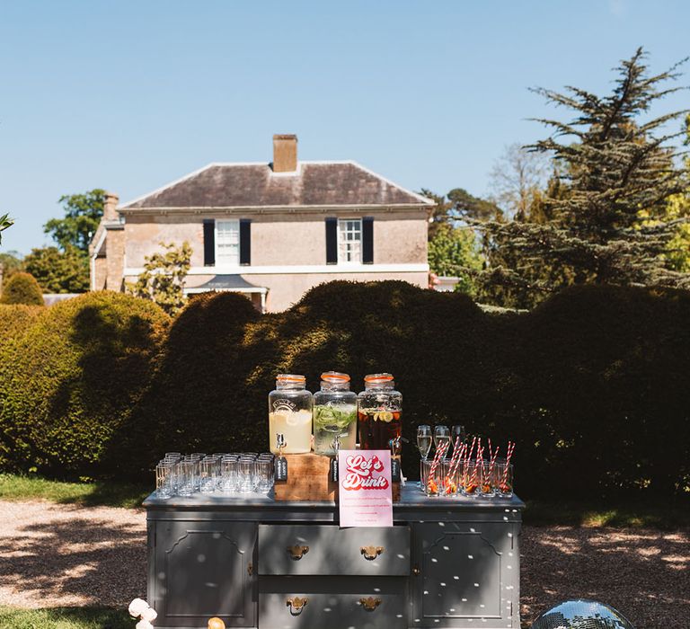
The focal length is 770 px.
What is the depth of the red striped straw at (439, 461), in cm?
452.7
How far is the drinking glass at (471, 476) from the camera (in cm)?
448.8
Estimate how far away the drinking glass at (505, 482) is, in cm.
448.0
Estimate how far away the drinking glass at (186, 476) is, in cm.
450.4
